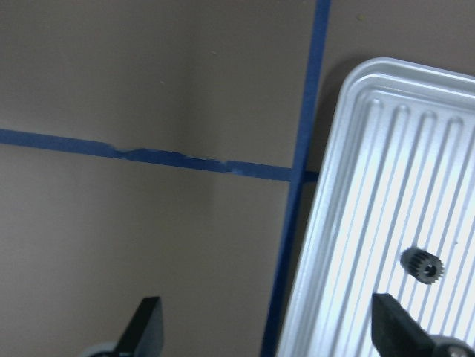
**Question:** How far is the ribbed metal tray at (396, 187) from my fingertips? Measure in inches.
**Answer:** 5.8 inches.

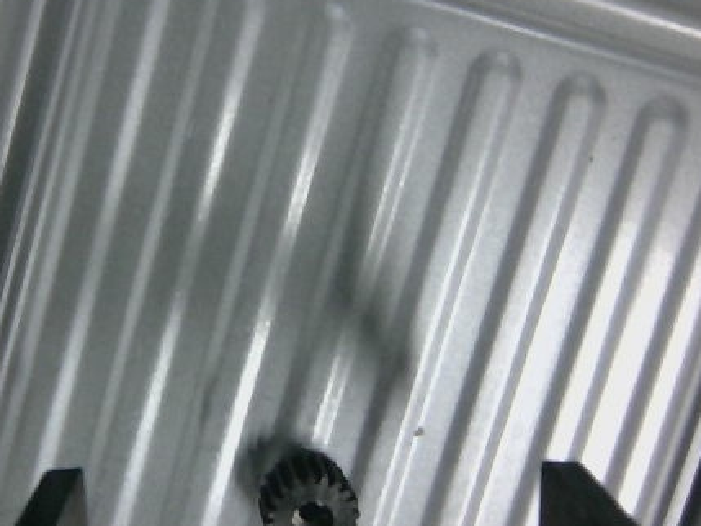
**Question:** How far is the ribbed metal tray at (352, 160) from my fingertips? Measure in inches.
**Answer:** 2.8 inches.

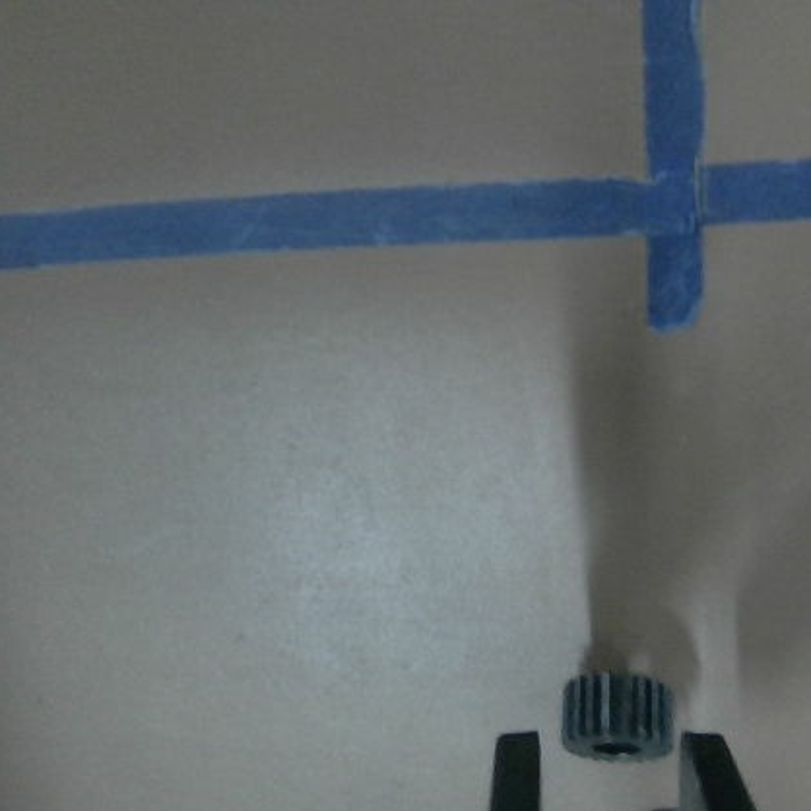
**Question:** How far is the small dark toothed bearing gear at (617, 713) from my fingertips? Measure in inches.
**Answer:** 0.5 inches.

